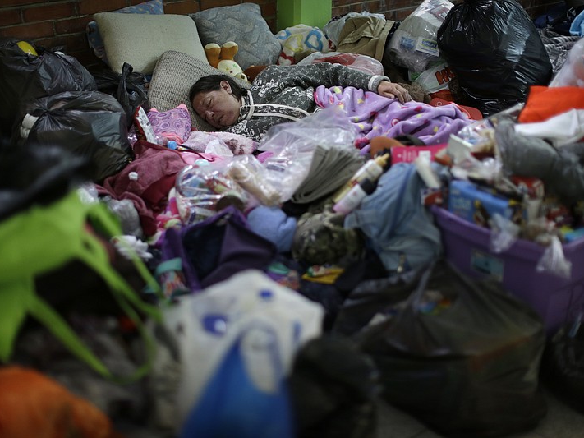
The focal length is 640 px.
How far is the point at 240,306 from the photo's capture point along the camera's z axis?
141 centimetres

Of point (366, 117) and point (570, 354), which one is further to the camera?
point (366, 117)

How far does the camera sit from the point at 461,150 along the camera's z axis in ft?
6.71

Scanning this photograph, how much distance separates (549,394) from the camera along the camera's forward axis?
1968 mm

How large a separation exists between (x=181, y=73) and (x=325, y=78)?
0.77 metres

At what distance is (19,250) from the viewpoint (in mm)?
1294

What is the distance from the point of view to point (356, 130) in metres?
2.92

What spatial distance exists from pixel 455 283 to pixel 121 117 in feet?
5.51

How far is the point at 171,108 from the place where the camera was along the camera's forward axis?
10.7ft

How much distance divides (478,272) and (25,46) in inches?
91.0

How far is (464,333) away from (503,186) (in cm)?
47

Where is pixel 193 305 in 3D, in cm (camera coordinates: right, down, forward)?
(-22, 19, 141)

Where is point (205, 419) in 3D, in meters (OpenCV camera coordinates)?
(-0.17, 0.39, 1.25)

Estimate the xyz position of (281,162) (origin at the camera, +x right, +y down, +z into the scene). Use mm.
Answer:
(-44, -234, 2631)

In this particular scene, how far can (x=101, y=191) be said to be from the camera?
251cm

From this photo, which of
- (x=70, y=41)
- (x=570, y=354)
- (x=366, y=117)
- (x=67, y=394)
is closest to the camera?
(x=67, y=394)

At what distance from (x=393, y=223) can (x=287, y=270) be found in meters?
0.39

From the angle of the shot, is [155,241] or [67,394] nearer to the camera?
[67,394]

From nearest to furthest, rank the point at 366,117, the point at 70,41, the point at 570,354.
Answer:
1. the point at 570,354
2. the point at 366,117
3. the point at 70,41

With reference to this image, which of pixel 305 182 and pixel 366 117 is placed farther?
pixel 366 117

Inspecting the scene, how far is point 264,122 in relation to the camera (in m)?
3.12

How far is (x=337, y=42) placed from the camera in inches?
165

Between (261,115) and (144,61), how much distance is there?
0.81m
